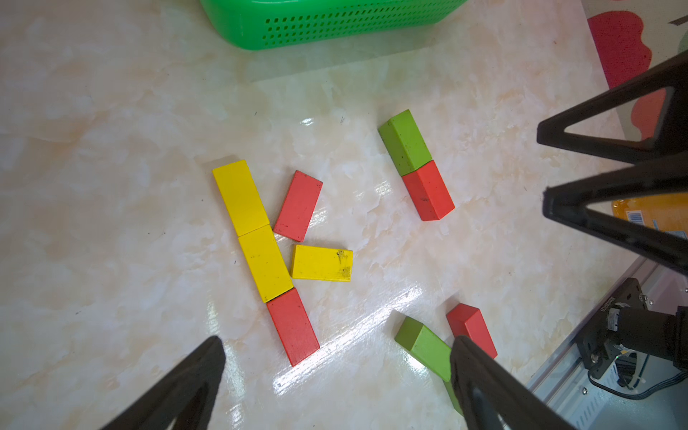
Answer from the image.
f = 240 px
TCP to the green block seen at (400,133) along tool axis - 0.21 metres
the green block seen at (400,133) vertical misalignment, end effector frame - 0.04 metres up
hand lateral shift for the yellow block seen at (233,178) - 0.10 metres left
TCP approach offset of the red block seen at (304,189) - 0.16 metres
